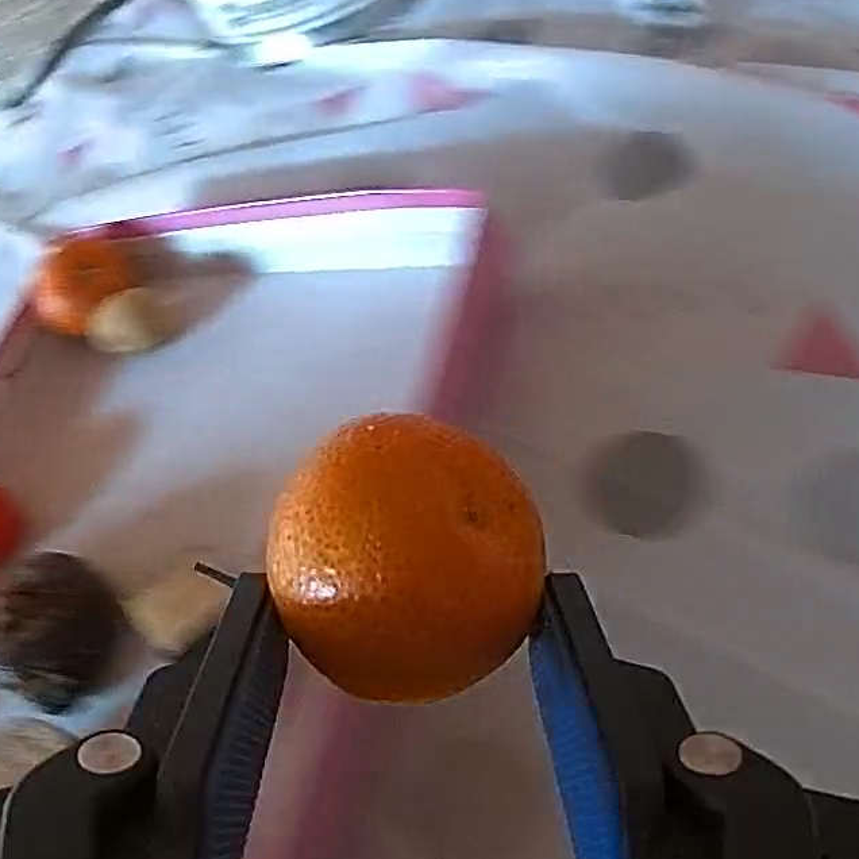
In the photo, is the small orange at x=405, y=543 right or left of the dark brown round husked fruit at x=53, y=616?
right
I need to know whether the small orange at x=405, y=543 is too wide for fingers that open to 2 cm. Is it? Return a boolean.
true
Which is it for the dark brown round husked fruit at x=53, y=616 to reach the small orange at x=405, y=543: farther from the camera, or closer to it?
closer
